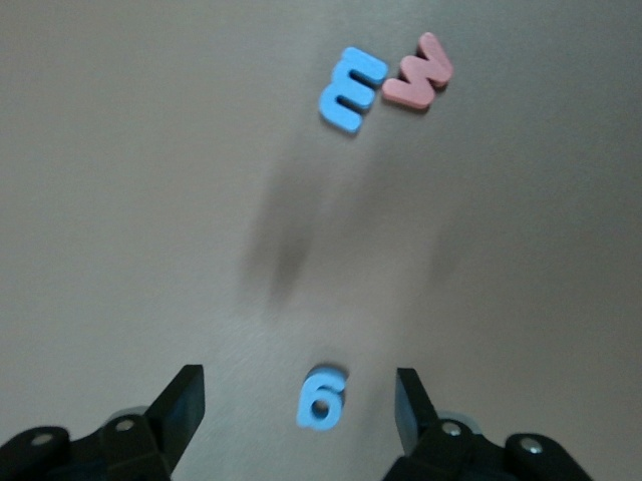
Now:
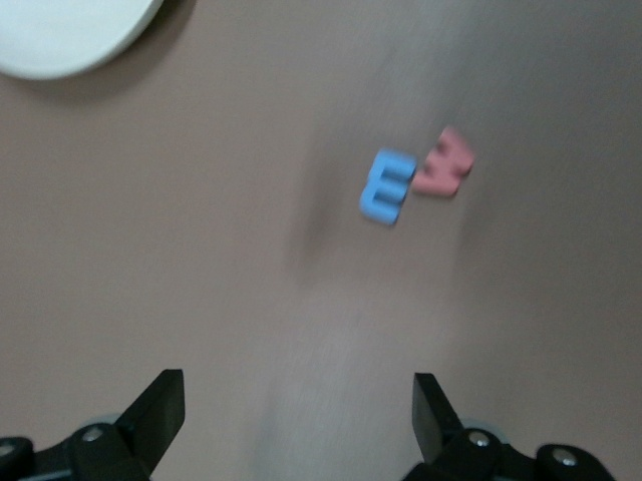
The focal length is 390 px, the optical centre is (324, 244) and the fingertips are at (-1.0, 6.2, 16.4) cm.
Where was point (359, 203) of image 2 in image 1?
[317, 104]
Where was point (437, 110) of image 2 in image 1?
[418, 14]
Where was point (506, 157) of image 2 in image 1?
[487, 77]
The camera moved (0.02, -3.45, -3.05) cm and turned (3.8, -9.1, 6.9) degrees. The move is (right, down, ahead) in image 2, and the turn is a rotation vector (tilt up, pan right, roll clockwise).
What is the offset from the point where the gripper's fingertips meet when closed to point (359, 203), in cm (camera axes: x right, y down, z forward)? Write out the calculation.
Same point in image 1: (317, 104)
Lens distortion: small
Corrected for the turn = (317, 104) rotated by (-3.8, 9.1, -6.9) degrees = (364, 130)
Disparity in y = 130 - 203 = -73 px
Pixels from centre = 130 - 244 = -114 px
Depth = (focal length * move down - pixels from centre * move ahead) / disparity = (390 * (-3.45) - (-114) * (-3.05)) / (-73) = (-1345.5 - 347.7) / (-73) = -1693.2 / (-73) = 23.2 cm
Right of the camera = (x - centre x) * depth / focal length = (359 - 324) * 23.2 / 390 = 2.1 cm
Down from the camera = (y - centre y) * depth / focal length = (203 - 244) * 23.2 / 390 = -2.4 cm
From the fingertips = (right, down, depth) - fingertips = (2.1, -2.4, 23.2) - (-1.0, 6.2, 16.4) = (3.1, -8.6, 6.8) cm
Would the fingertips close on that exact spot? no
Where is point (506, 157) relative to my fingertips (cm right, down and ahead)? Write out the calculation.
Same point in image 1: (487, 77)
Lens distortion: small
Corrected for the turn = (487, 77) rotated by (-3.8, 9.1, -6.9) degrees = (538, 72)
Disparity in y = 72 - 157 = -85 px
Pixels from centre = 72 - 244 = -172 px
Depth = (focal length * move down - pixels from centre * move ahead) / disparity = (390 * (-3.45) - (-172) * (-3.05)) / (-85) = (-1345.5 - 524.6) / (-85) = -1870.1 / (-85) = 22.0 cm
Right of the camera = (x - centre x) * depth / focal length = (506 - 324) * 22.0 / 390 = 10.3 cm
Down from the camera = (y - centre y) * depth / focal length = (157 - 244) * 22.0 / 390 = -4.9 cm
From the fingertips = (right, down, depth) - fingertips = (10.3, -4.9, 22.0) - (-1.0, 6.2, 16.4) = (11.3, -11.1, 5.6) cm
Would the fingertips close on that exact spot? no
